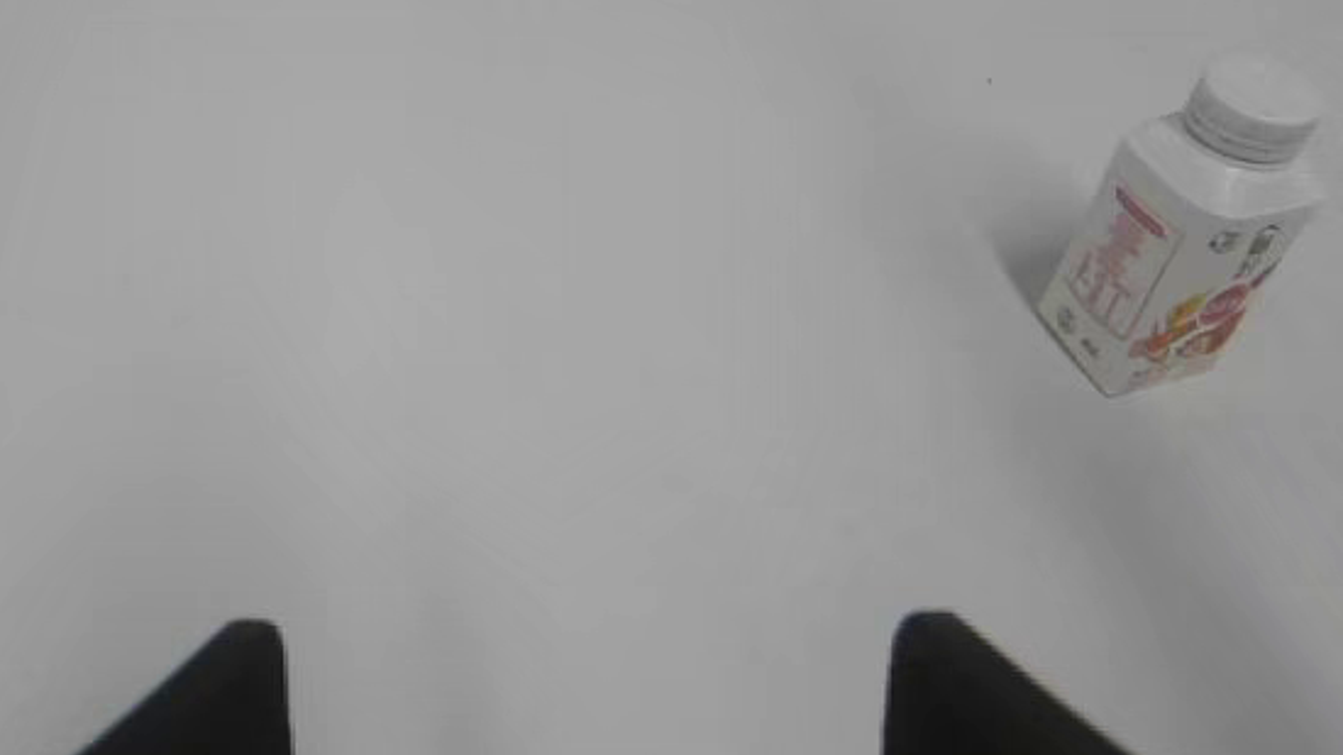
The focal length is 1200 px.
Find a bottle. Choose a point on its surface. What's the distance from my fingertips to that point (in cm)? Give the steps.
Where the fingertips would meet: pixel (588, 706), depth ~ 12.0 cm
Bottle: pixel (1173, 260), depth ~ 43.3 cm
Ahead = object depth - fingertip depth = 43.3 - 12.0 = 31.3 cm
Right of the fingertips ~ 21.6 cm
Down from the fingertips ~ -6.8 cm
Total distance = sqrt(ahead**2 + right**2 + down**2) = sqrt(31.3**2 + 21.6**2 + (-6.8)**2) = 38.6 cm
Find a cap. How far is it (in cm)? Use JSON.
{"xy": [1251, 98], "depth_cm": 41.2}
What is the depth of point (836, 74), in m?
0.62
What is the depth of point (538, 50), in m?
0.63
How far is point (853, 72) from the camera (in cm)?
62.3
